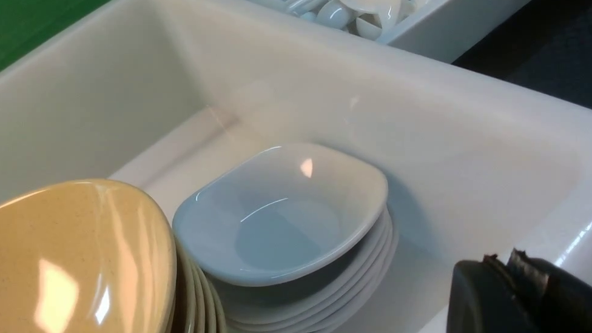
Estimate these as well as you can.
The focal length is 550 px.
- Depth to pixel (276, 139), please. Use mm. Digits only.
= 497
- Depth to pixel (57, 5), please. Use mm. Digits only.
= 560
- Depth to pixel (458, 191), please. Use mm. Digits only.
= 290
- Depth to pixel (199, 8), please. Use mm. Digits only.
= 473
